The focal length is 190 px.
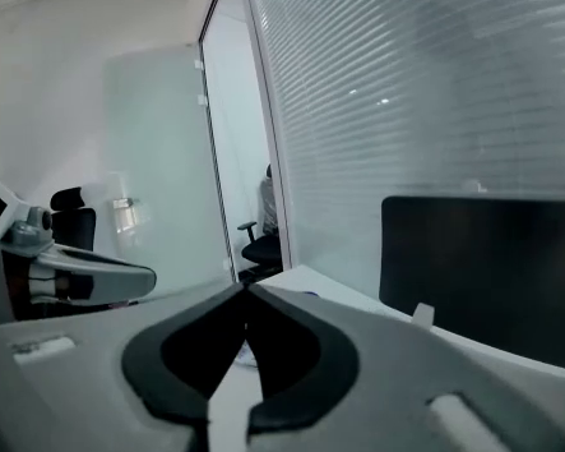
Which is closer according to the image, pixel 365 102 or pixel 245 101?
pixel 365 102

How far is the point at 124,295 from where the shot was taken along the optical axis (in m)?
0.124

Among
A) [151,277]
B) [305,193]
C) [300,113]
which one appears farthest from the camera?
[305,193]

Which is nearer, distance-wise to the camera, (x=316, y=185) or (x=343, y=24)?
(x=343, y=24)

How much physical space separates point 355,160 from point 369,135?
6.5cm

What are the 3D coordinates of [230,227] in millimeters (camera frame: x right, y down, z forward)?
(-451, 25, 1645)

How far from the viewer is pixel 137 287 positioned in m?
0.135

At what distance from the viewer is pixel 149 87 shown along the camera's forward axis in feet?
3.415

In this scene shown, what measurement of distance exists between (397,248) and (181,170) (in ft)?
4.802

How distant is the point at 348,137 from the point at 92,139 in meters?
1.805

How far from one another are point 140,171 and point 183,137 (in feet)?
1.443

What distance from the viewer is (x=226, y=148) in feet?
5.428

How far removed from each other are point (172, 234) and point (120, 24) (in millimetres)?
2033

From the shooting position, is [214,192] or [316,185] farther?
[214,192]

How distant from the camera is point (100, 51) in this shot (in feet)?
2.476

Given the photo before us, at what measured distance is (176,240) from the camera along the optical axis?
1441 mm

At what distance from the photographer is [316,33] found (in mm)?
354

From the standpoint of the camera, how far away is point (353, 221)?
47.8 centimetres

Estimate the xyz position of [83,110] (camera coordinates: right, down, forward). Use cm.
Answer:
(-160.1, -87.1, 86.7)

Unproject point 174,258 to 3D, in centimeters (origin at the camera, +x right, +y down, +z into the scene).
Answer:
(-88.4, 30.1, 146.3)

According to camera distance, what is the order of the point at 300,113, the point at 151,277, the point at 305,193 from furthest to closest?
the point at 305,193
the point at 300,113
the point at 151,277

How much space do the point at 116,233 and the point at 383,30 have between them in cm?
189.1

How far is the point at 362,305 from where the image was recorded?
44.7 cm
